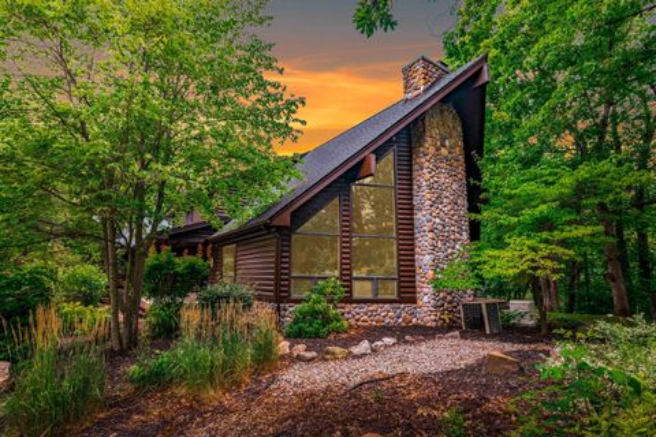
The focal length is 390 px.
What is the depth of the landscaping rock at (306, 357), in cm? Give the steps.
Endpoints: (296, 356), (317, 356)
Actual size ≈ 35.4 cm
Size in pixels = 317 - 296 = 21 px
Depth = focal length * actual size / size in pixels = 390 * 35.4 / 21 = 657.4 cm
